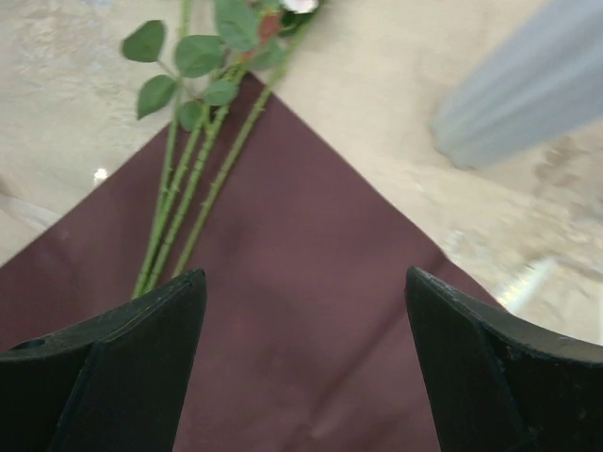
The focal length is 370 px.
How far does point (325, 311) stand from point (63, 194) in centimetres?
25.0

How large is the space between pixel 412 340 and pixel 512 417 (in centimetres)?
27.9

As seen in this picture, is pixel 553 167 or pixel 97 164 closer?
pixel 97 164

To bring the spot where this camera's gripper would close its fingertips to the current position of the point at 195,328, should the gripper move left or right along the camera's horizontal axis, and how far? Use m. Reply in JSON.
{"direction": "left", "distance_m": 0.040}

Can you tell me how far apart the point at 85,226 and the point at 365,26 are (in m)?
0.32

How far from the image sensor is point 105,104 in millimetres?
327

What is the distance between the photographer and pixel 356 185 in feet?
1.13

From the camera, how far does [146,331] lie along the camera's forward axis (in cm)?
9.4

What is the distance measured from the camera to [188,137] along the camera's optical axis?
1.090ft

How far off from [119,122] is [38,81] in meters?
0.08

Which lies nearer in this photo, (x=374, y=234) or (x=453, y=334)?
(x=453, y=334)

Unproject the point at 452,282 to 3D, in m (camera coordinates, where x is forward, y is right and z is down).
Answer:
(0.347, 0.135, 0.048)

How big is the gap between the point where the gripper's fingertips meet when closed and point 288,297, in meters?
0.18

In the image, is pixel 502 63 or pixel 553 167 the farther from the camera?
pixel 553 167

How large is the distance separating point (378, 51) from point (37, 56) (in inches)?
12.23

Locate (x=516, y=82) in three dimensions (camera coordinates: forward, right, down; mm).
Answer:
(236, 133, -96)

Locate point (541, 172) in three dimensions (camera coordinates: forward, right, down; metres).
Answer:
(0.366, 0.232, -0.059)

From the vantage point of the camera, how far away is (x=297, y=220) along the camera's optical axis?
336 mm

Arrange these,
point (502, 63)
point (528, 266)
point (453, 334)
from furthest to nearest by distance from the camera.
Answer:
point (528, 266) → point (502, 63) → point (453, 334)

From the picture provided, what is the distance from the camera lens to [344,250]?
33.8 centimetres

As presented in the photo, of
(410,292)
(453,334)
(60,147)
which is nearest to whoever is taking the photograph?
(453,334)

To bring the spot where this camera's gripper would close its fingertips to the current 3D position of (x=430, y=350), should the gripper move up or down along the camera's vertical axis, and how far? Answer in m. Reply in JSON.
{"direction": "down", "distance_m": 0.021}

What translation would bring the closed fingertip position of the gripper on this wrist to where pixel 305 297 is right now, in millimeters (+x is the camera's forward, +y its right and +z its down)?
(181, -2, 40)

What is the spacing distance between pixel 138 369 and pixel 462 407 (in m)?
0.08

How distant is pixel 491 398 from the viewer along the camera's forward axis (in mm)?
81

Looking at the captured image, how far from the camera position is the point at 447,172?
355 mm

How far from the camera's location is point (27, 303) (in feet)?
1.00
